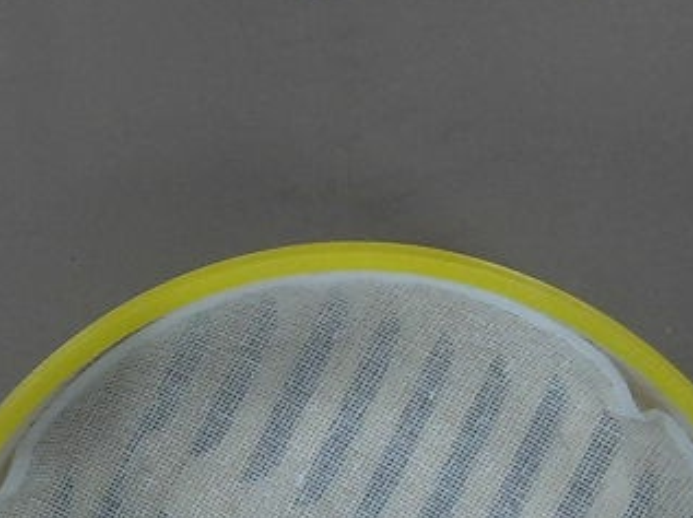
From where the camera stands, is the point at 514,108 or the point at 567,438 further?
the point at 514,108

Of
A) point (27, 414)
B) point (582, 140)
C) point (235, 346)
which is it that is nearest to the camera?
point (27, 414)

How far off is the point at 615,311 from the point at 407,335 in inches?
2.68

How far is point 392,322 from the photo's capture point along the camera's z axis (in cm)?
26.7

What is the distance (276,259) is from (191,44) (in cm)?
9.6

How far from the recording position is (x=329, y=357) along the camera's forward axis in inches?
10.69

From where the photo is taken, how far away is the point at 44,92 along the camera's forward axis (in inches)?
11.87

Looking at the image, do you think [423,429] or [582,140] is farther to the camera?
[582,140]

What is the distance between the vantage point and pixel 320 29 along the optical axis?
30.3 centimetres

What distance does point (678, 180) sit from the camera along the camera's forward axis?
30.0 cm

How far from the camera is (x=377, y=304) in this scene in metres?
0.26

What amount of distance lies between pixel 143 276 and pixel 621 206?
0.14m

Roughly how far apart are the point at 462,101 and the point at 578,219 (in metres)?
0.05

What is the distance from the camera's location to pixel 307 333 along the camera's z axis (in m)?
0.27

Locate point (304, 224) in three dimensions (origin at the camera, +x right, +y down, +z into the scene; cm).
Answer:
(-1.2, -1.0, 29.9)

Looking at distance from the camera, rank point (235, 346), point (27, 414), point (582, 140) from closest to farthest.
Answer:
point (27, 414)
point (235, 346)
point (582, 140)

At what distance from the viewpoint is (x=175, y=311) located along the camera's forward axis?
249 mm

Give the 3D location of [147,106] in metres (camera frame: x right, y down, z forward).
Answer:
(-0.059, -0.046, 0.301)

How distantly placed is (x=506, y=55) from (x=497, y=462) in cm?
11.8

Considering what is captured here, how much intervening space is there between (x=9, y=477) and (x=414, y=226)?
0.434 ft

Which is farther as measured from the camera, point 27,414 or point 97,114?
point 97,114

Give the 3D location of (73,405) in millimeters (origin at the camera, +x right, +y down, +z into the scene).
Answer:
(-71, 38, 261)

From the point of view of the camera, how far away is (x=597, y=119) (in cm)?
30.1
